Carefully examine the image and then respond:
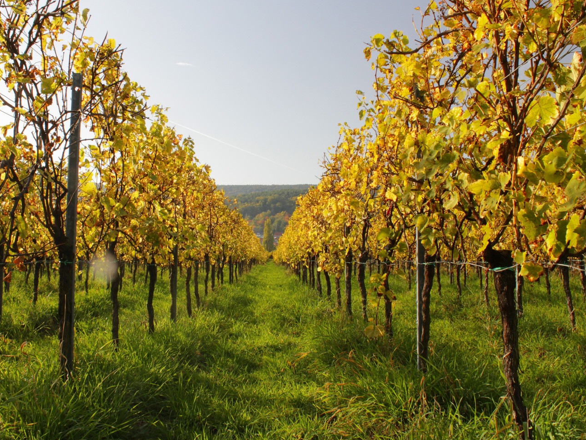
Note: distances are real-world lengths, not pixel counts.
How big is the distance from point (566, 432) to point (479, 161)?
6.75 feet

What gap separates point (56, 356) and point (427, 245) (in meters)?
3.95

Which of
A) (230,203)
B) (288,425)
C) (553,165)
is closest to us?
(553,165)

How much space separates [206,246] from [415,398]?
7198 millimetres

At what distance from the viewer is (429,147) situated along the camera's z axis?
200cm

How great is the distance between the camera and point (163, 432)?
3.20m

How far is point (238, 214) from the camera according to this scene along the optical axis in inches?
683

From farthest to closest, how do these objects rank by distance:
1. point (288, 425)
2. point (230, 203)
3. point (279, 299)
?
point (230, 203) → point (279, 299) → point (288, 425)

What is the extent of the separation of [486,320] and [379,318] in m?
2.12

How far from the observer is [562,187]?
94.3 inches

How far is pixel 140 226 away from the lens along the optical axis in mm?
3448

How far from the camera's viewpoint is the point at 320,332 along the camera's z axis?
5.41m

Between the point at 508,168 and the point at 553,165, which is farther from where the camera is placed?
the point at 508,168

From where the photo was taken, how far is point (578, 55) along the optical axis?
171 cm

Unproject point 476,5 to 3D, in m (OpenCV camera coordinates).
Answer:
(1.10, -1.30, 2.17)

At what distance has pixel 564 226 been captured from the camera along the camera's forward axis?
1413 mm

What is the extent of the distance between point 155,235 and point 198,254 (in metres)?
5.49

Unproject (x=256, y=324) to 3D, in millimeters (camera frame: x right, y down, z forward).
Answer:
(-831, 2319, 7554)

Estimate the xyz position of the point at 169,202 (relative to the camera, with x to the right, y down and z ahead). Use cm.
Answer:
(-227, -32, 615)

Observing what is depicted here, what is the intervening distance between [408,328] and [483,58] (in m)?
4.20

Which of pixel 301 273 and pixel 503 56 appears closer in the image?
pixel 503 56

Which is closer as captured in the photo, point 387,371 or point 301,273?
point 387,371

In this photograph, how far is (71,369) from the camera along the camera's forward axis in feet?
10.5
